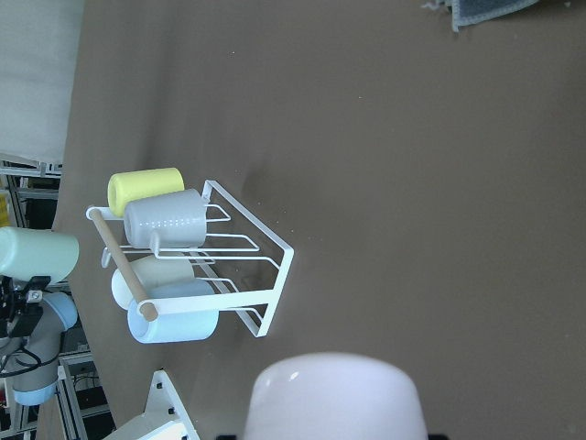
Is the spot at 436,126 farther from the camera than the spot at 65,303, or is it the other way around?
The spot at 65,303

How much distance lies between the spot at 227,164 and the spot at 94,124, point to point (cm)? A rough figure will do.
Around 77 cm

What's the range from the camera to the spot at 362,217 (cm)? A rough figure will do.
Around 43 cm

Let me know how far beyond the spot at 227,164 the spot at 94,124 sits along the viewing direction. (in cm) A rough figure will do.
Around 58 cm

